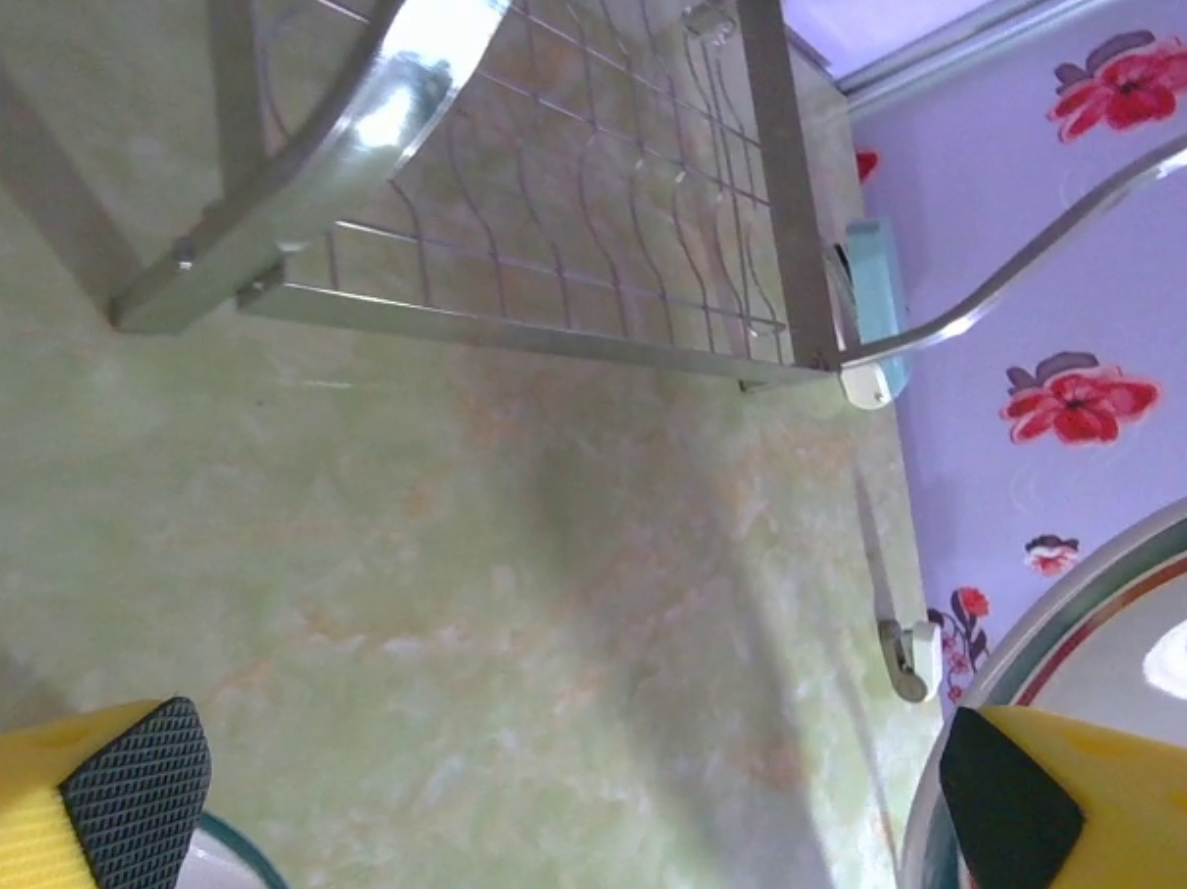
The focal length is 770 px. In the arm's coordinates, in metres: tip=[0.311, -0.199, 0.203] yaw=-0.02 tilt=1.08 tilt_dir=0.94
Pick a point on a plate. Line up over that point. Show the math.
Plate: at (1099, 655)
Going straight down, the gripper lands at: (98, 683)
Offset right in the picture: about 0.146 m
Offset up in the picture: about 0.010 m
Picture right, in the arm's axes = (cos(yaw), sin(yaw)) = (cos(-0.02), sin(-0.02)) = (1.000, -0.020)
Picture up, in the arm's axes = (-sin(yaw), cos(yaw)) = (0.020, 1.000)
Move = offset right * picture right + offset up * picture up = 0.146 * (1.000, -0.020) + 0.010 * (0.020, 1.000) = (0.146, 0.007) m
Goal = tip + move = (0.311, -0.199) + (0.146, 0.007) = (0.457, -0.192) m
Distance to move = sqrt(0.146^2 + 0.007^2) = 0.146 m
Lined up before the move (within 0.02 m)? 0.146 >= 0.02, so no
